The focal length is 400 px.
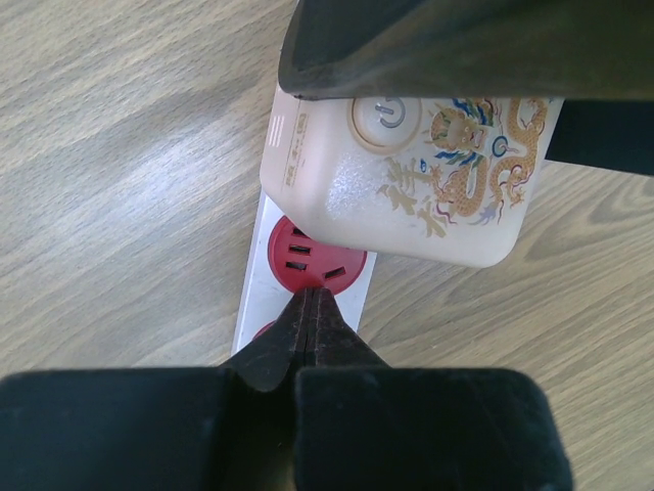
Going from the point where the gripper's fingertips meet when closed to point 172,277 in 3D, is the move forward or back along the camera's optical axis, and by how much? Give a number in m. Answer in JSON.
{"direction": "forward", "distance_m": 0.024}

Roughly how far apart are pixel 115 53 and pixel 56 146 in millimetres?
43

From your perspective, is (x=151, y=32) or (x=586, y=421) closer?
(x=151, y=32)

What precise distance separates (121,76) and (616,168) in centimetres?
16.4

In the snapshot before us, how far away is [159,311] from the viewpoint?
17.7cm

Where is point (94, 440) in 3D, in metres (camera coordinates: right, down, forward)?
(-0.018, 0.015, 0.031)

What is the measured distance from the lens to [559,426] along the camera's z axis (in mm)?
225

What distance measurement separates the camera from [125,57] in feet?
0.49

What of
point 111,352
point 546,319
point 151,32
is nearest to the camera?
point 151,32

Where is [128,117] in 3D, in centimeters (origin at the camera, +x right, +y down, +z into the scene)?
(-7.9, -5.2, 15.4)

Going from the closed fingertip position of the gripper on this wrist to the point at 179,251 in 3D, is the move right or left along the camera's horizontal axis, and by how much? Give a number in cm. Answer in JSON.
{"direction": "left", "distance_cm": 5.9}

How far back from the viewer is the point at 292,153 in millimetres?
94

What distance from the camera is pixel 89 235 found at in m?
0.16

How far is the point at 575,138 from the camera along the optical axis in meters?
0.10

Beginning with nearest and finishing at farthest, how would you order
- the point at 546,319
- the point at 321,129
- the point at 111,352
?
the point at 321,129 → the point at 111,352 → the point at 546,319

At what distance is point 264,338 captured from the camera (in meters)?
0.10

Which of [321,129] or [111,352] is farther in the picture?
[111,352]

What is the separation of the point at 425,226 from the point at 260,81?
10.5 centimetres

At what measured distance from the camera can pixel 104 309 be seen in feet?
0.57

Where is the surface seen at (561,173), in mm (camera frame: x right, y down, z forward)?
(107, -36, 183)

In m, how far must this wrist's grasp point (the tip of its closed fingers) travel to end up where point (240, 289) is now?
0.04

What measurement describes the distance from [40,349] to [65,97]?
108 millimetres

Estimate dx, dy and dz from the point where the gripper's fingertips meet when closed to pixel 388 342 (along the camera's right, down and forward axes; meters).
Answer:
(0.035, 0.028, 0.047)

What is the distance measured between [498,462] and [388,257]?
15.6cm

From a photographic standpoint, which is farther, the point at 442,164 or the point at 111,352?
the point at 111,352

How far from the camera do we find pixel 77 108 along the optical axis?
151 millimetres

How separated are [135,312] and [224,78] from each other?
10.7cm
